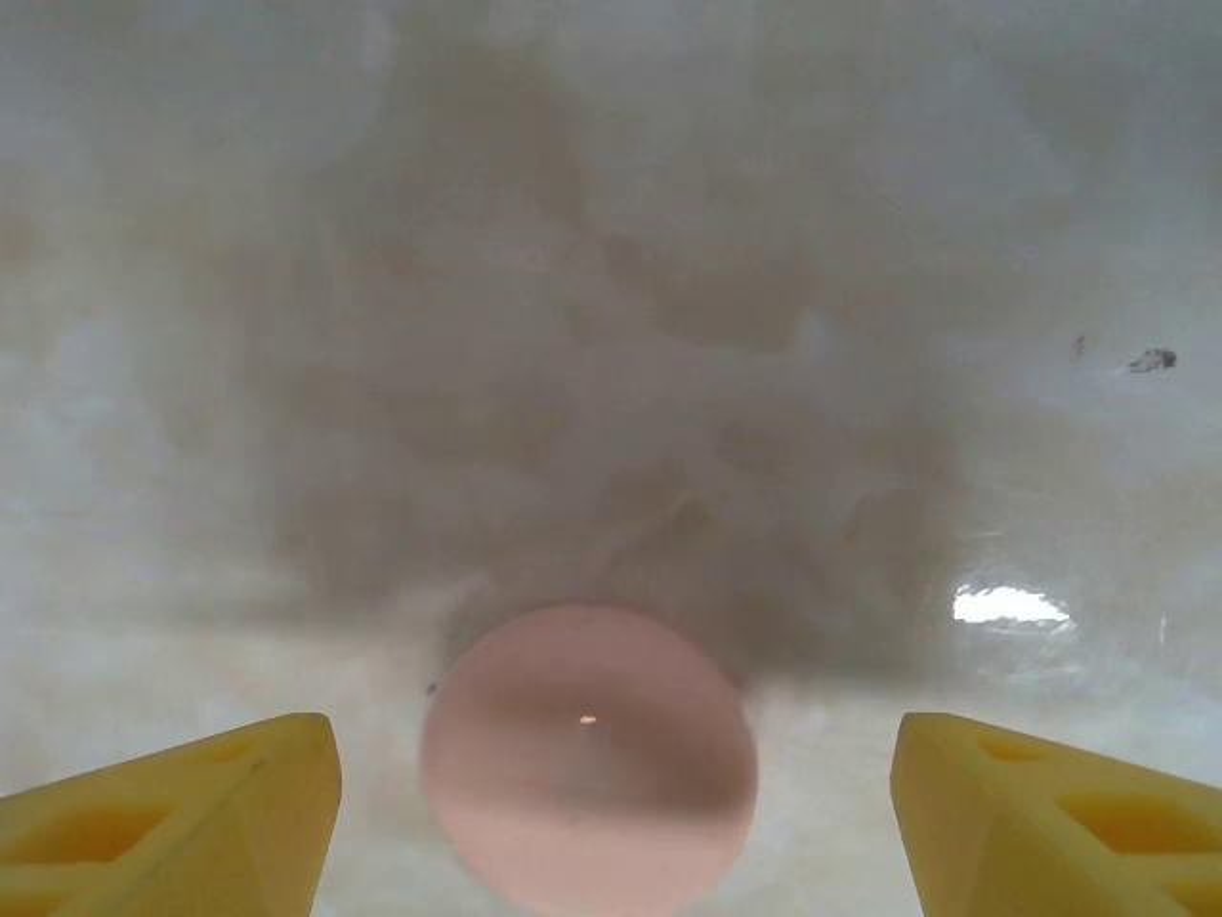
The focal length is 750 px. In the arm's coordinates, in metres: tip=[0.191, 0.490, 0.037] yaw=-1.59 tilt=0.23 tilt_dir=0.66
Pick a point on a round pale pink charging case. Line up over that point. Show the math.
Round pale pink charging case: at (587, 755)
Going straight down, the gripper lands at: (627, 702)
Offset right in the picture ≈ -0.005 m
Offset up in the picture ≈ -0.007 m
Picture right, in the arm's axes = (cos(yaw), sin(yaw)) = (cos(-1.59), sin(-1.59)) = (-0.019, -1.000)
Picture up, in the arm's axes = (-sin(yaw), cos(yaw)) = (1.000, -0.019)
Move = offset right * picture right + offset up * picture up = -0.005 * (-0.019, -1.000) + (-0.007) * (1.000, -0.019) = (-0.007, 0.005) m
Target = tip + move = (0.191, 0.490) + (-0.007, 0.005) = (0.184, 0.495) m
Distance to move = sqrt((-0.007)^2 + 0.005^2) = 0.009 m
Lined up before the move (within 0.02 m)? 0.009 < 0.02, so yes
